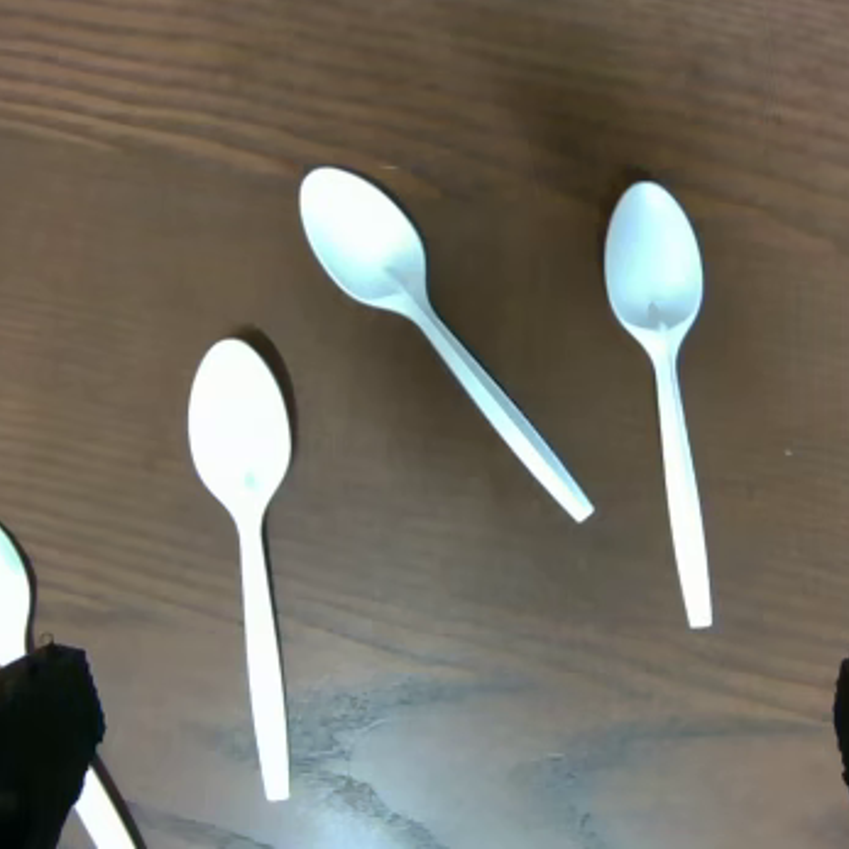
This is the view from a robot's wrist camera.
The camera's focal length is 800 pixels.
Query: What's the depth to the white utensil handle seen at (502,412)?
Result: approximately 30.6 centimetres
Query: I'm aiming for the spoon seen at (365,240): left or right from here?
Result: left
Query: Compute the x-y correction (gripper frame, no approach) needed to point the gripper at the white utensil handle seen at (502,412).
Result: right 1.8 centimetres, then down 6.3 centimetres
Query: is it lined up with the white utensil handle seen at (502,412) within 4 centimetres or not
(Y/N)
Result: N
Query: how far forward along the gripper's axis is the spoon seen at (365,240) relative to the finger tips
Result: approximately 23.6 centimetres
